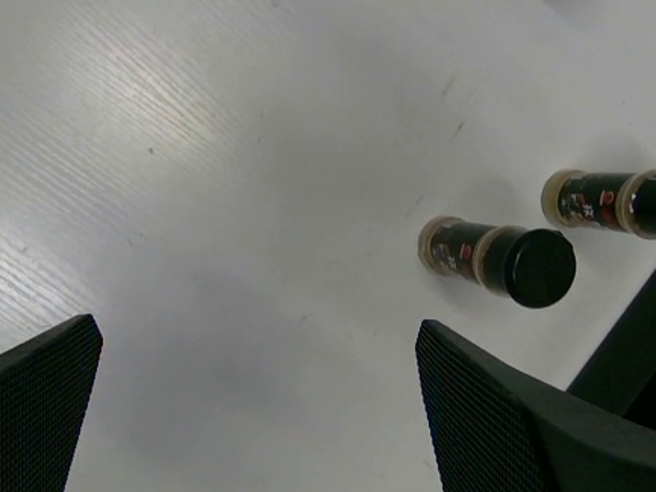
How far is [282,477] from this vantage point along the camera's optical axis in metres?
0.39

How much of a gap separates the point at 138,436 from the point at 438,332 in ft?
0.92

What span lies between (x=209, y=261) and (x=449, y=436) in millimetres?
252

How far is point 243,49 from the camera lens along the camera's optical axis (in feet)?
1.13

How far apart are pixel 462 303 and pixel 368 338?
0.228ft

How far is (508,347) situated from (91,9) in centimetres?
34.2

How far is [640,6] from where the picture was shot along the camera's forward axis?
41.8 centimetres

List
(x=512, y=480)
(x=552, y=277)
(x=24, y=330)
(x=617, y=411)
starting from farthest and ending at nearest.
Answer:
(x=617, y=411) → (x=24, y=330) → (x=552, y=277) → (x=512, y=480)

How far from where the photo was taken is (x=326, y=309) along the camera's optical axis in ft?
1.25

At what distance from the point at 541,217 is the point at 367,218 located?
0.414ft

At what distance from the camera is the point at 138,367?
350 mm

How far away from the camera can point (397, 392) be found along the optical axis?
0.40 m

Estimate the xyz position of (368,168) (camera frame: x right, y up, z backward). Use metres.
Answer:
(0.025, 0.048, -0.376)

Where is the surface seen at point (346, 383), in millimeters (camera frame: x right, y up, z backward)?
(12, -91, -391)

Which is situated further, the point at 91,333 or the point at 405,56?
the point at 405,56

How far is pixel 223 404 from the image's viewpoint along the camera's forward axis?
36.9 centimetres

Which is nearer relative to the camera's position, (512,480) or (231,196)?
(512,480)

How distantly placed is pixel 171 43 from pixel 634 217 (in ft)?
0.92

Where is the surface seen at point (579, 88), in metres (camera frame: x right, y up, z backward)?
(0.168, 0.105, -0.412)

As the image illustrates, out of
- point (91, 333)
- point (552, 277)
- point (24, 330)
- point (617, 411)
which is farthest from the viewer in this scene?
point (617, 411)

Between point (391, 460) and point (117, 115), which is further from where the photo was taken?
point (391, 460)

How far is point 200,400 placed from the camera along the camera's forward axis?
1.194 feet

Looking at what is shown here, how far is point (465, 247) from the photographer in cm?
34.4
